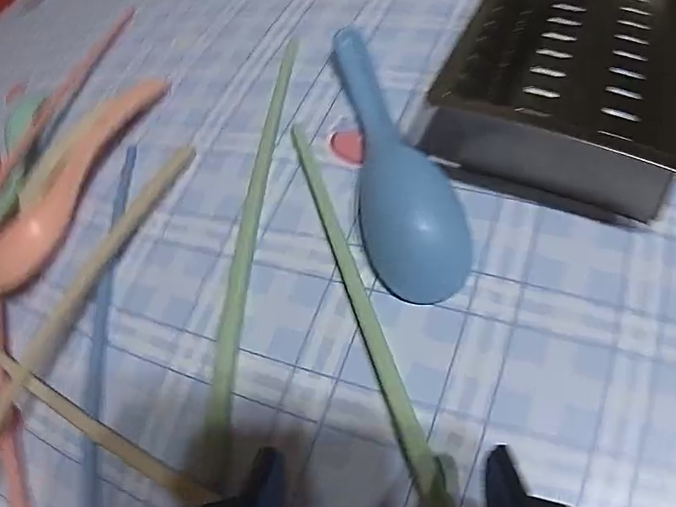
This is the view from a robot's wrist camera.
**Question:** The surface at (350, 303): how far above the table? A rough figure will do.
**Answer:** 0in.

